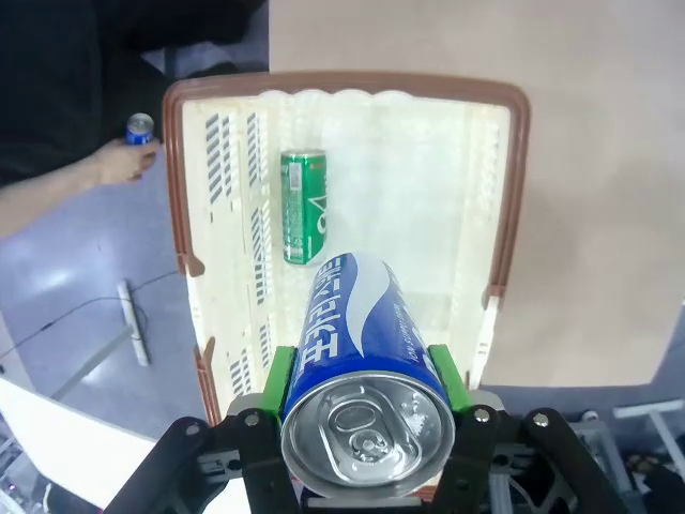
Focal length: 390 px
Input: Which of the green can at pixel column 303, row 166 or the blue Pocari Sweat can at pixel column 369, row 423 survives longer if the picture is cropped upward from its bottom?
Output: the green can
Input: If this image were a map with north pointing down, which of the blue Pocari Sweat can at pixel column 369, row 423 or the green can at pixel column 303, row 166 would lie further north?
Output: the blue Pocari Sweat can
